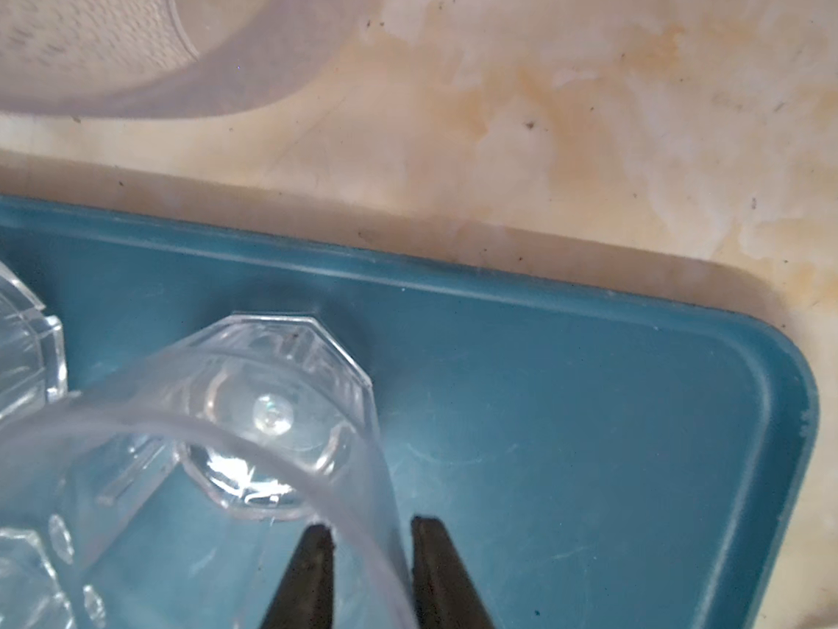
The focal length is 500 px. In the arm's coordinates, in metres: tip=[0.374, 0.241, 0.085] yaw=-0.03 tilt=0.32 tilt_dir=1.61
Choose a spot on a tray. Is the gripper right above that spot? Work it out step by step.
Tray: pixel (574, 423)
Spot straight below the gripper: (374, 419)
Gap right in the picture ≈ 0.065 m
Gap up in the picture ≈ -0.001 m
Picture right, in the arm's axes = (cos(yaw), sin(yaw)) = (cos(-0.03), sin(-0.03)) = (1.000, -0.030)
Picture up, in the arm's axes = (-sin(yaw), cos(yaw)) = (0.030, 1.000)
Move = gap right · picture right + gap up · picture up = 0.065 · (1.000, -0.030) + (-0.001) · (0.030, 1.000) = (0.065, -0.003) m
New position = tip + move = (0.374, 0.241) + (0.065, -0.003) = (0.439, 0.238) m
Length of the move = √(0.065² + (-0.003)²) = 0.065 m
Lined up (within 0.02 m)? 0.065 ≥ 0.02, so no
